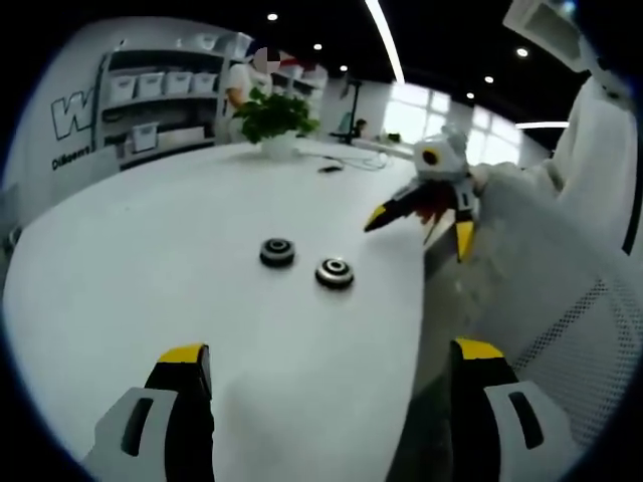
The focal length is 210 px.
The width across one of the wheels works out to 4 cm.
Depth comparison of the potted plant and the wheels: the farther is the potted plant.
